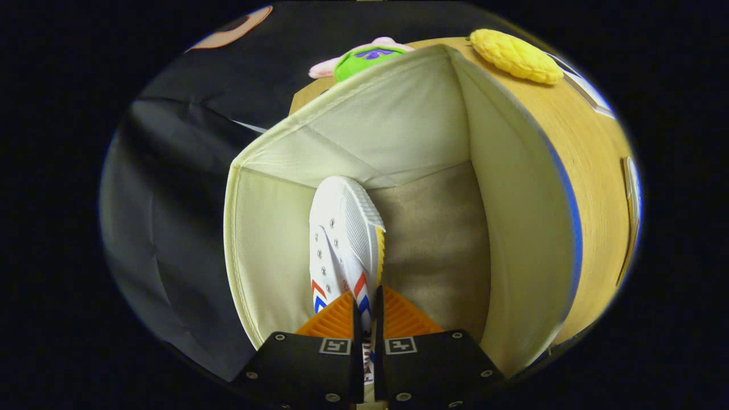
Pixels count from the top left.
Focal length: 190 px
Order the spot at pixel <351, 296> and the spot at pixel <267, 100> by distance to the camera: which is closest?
the spot at pixel <351, 296>
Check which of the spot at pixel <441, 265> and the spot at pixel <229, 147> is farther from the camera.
the spot at pixel <229, 147>
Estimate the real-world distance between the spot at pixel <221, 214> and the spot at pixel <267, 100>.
61.6 centimeters
